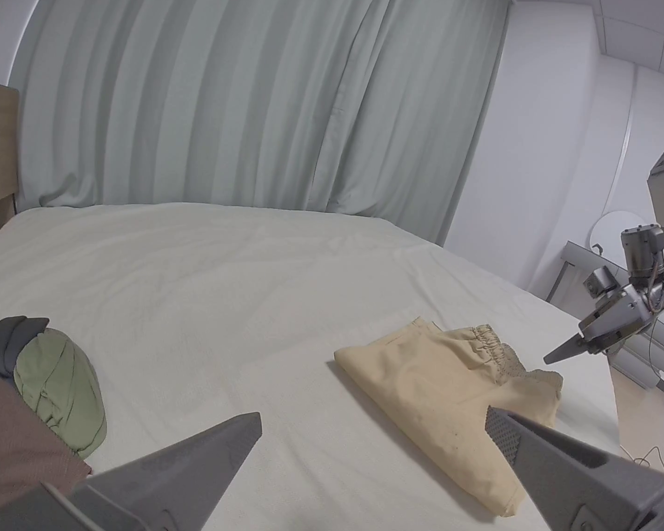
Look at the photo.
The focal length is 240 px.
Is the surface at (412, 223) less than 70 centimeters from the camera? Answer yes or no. no
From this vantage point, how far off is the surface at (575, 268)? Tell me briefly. About 152.7 centimeters from the camera.
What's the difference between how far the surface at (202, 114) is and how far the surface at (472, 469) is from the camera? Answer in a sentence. The gap is 74.1 centimeters.
